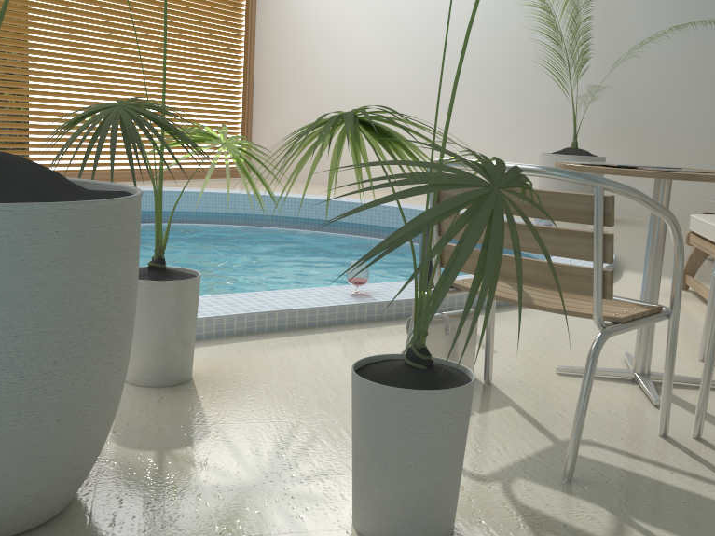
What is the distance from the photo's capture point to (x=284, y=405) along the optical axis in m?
2.38

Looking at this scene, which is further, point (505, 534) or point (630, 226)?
point (630, 226)

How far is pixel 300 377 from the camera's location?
2645 millimetres

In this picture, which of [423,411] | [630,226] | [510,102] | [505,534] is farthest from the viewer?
[510,102]

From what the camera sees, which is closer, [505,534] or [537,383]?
[505,534]

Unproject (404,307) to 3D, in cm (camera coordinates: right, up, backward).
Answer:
(20, -17, -355)

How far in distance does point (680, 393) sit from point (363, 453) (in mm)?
1505

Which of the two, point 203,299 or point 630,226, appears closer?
point 203,299

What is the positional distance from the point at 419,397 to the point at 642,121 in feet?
26.5

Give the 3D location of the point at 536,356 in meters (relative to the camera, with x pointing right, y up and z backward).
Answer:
(0.66, -0.33, -3.05)

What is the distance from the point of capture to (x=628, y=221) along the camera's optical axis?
334 inches

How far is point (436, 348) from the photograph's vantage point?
263 cm

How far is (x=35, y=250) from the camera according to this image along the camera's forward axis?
4.48ft

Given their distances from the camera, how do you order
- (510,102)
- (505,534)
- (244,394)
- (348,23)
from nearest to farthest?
1. (505,534)
2. (244,394)
3. (510,102)
4. (348,23)

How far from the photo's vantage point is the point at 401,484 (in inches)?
61.8

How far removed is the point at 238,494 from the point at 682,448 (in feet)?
3.94

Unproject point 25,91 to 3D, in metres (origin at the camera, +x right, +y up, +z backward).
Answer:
(-3.48, 1.85, -8.69)

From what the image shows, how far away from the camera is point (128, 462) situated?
1927 millimetres

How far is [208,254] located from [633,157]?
16.2 ft

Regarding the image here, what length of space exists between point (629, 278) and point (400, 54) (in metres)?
6.07

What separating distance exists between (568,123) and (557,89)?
1.33 feet

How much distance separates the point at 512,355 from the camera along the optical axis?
3.04 m

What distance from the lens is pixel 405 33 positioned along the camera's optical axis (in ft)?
33.3
